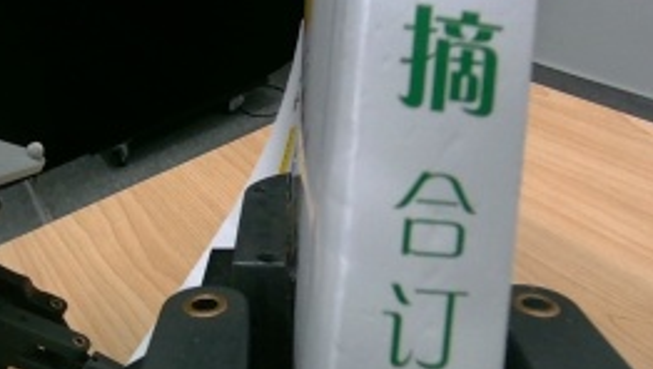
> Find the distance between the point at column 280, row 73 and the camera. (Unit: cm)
168.9 cm
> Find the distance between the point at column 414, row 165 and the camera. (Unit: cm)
5.4 cm
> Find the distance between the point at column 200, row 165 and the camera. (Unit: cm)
41.2 cm
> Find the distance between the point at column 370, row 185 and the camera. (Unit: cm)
5.4 cm
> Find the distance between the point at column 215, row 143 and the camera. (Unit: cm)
161.4 cm
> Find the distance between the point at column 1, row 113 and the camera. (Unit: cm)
118.6 cm
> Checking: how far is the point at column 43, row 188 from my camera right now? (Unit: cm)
148.9 cm
